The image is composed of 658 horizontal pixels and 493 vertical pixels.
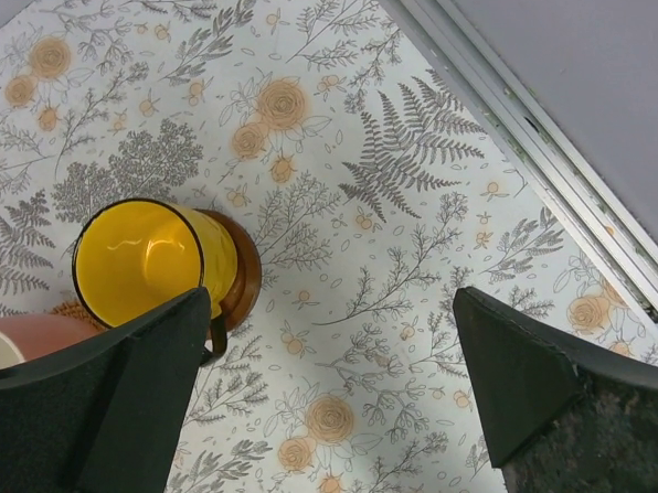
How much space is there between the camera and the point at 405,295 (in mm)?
349

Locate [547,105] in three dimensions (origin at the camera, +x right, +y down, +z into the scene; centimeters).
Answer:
(17.2, -11.2, 33.6)

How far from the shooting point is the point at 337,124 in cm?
36.1

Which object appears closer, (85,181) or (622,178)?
(622,178)

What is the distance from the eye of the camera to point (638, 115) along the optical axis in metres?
0.285

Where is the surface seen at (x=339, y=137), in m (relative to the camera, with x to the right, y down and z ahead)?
(0.009, -0.091, 0.360)

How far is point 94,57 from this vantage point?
385 mm

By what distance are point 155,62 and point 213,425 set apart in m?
0.318

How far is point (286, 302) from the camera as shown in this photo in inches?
14.13

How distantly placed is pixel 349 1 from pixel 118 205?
25.4cm

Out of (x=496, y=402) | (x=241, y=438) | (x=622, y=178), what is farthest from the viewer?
(x=241, y=438)

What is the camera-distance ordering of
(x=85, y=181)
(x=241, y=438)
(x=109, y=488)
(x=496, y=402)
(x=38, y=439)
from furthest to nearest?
(x=85, y=181) > (x=241, y=438) > (x=496, y=402) > (x=109, y=488) > (x=38, y=439)

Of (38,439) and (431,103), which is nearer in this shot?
(38,439)

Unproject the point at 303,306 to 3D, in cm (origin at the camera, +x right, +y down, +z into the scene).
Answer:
(-2.1, 4.9, 35.7)

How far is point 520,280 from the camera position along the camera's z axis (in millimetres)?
341

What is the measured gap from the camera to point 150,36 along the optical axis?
381 mm

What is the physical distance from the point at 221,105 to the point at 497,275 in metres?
0.271

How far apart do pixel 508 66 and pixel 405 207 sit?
0.140m

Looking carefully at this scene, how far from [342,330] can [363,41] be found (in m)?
0.242

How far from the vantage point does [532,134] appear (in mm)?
343

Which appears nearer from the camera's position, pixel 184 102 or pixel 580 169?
pixel 580 169

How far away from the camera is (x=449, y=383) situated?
34.3cm

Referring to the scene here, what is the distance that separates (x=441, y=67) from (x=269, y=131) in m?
0.152
